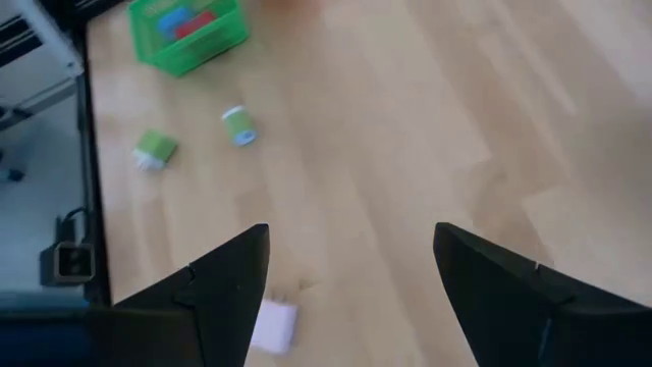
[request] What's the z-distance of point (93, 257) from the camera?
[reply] 0.409 m
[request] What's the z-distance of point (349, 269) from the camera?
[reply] 0.341 m
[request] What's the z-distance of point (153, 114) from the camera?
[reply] 0.466 m
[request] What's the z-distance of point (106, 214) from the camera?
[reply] 0.441 m
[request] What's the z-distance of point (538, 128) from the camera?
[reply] 0.330 m
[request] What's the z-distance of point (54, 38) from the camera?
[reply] 0.506 m
